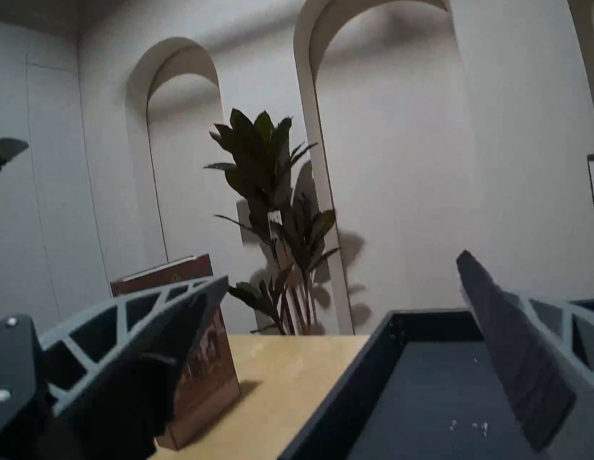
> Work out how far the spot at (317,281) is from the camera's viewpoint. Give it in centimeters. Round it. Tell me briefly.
Its depth is about 183 cm.
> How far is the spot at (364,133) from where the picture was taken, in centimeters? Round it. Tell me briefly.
Depth: 179 cm.
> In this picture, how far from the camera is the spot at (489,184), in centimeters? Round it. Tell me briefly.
139 cm.
